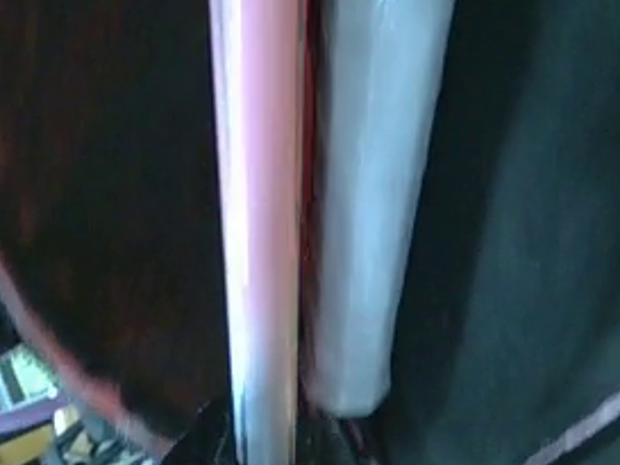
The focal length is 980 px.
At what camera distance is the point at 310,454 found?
11.6 cm

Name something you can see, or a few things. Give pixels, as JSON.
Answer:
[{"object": "thicker pale rod", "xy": [387, 107]}]

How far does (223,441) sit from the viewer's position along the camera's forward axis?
0.397ft

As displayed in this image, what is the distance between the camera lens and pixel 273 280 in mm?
89

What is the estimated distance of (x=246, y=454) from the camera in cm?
11.1

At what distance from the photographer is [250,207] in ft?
0.28
